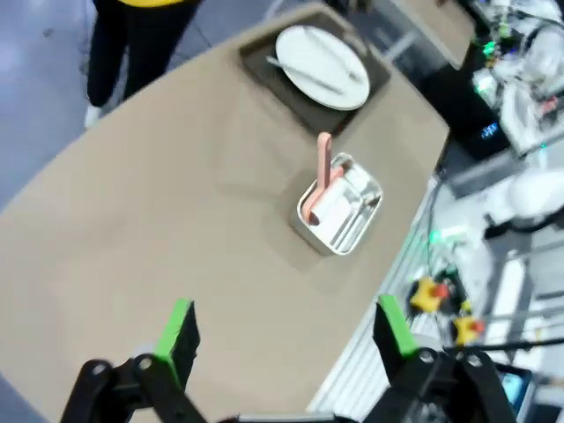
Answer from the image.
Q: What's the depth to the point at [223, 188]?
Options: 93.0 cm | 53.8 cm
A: 53.8 cm
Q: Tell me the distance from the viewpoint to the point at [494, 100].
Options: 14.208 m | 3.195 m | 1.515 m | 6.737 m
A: 1.515 m
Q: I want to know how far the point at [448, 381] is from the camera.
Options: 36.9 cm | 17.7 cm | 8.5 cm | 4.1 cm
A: 8.5 cm
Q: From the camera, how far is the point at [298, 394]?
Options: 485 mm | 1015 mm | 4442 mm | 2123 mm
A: 485 mm
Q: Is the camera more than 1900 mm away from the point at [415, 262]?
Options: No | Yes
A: No
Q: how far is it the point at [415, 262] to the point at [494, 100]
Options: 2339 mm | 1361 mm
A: 1361 mm
